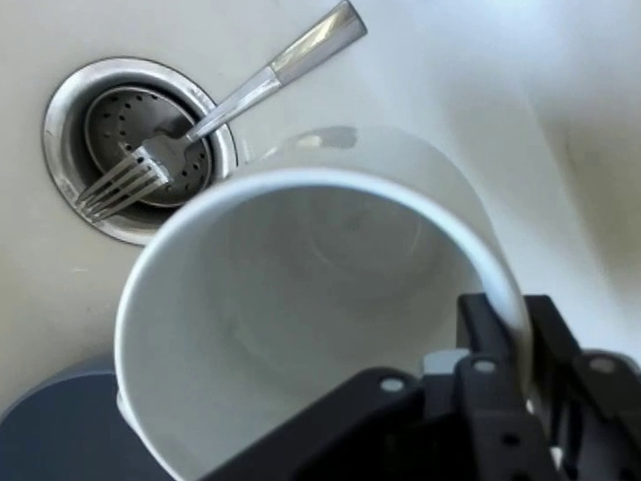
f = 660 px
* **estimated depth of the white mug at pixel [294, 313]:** 229 millimetres
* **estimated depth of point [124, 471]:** 443 millimetres
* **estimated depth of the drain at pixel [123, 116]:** 412 millimetres
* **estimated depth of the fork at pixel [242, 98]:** 393 millimetres
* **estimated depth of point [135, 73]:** 397 millimetres
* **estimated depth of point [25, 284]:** 458 millimetres
